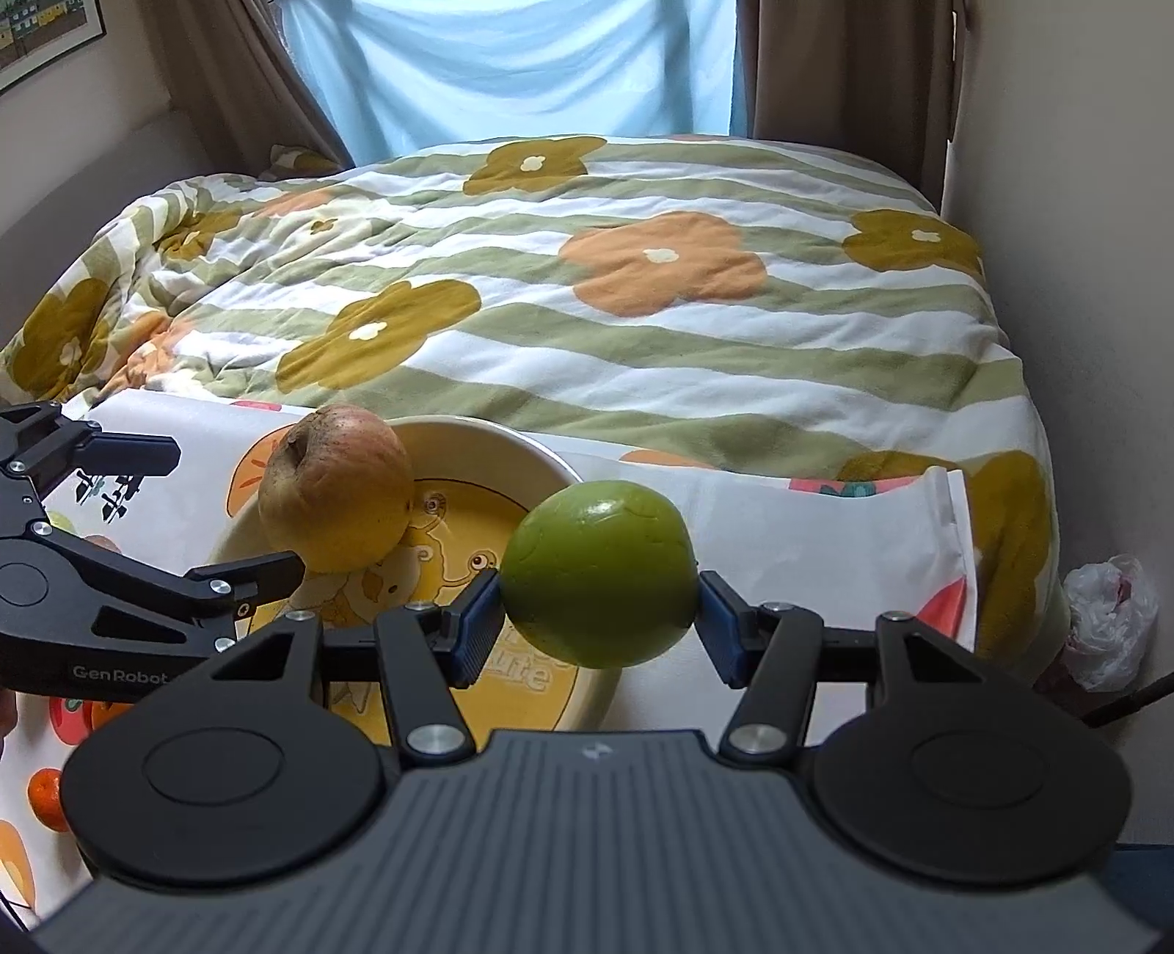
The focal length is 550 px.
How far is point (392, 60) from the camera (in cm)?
118.9
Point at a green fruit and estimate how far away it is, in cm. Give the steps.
Pixel: (599, 573)
Edges: (500, 575), (698, 575)
Size in the image = 698 - 500 = 198 px
Real size ≈ 4.7 cm
Depth = focal length * real size / size in the image = 550 * 4.7 / 198 = 13.1 cm
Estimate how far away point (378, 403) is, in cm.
57.5
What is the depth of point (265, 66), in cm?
109.4
